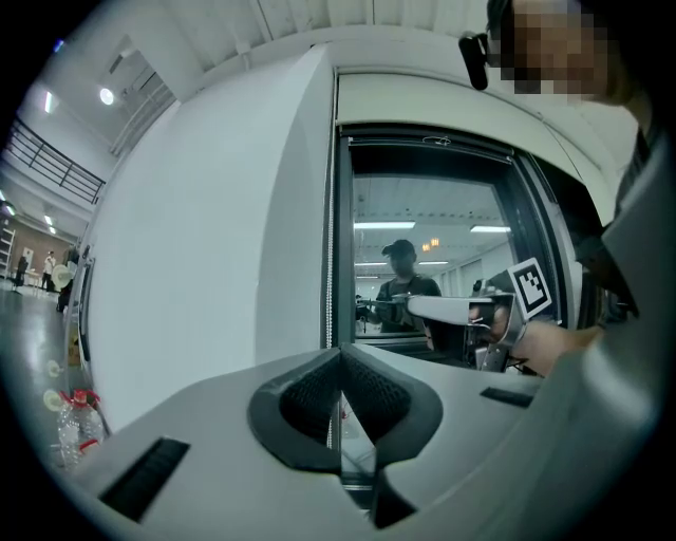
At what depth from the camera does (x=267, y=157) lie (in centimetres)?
16.7

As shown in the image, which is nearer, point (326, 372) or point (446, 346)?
point (326, 372)

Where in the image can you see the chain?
(330, 308)

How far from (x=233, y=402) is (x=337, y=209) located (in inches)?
17.79

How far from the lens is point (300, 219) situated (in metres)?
0.255

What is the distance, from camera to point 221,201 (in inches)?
5.18

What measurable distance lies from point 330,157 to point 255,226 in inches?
16.71

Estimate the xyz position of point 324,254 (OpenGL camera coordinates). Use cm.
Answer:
(-3.4, 3.7, -38.2)

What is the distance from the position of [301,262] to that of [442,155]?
2.208ft

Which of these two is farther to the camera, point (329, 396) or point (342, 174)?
point (342, 174)

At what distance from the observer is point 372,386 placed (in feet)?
0.246

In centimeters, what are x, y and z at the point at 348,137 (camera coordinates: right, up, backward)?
(3.4, 48.7, -48.9)

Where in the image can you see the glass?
(423, 276)

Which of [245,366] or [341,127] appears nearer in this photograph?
[245,366]

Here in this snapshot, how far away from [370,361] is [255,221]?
0.531 ft

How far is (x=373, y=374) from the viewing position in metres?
0.074

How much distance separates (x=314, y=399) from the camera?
0.243 feet

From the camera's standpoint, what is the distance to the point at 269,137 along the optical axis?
173 millimetres

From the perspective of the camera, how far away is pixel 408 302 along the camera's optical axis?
0.649 ft
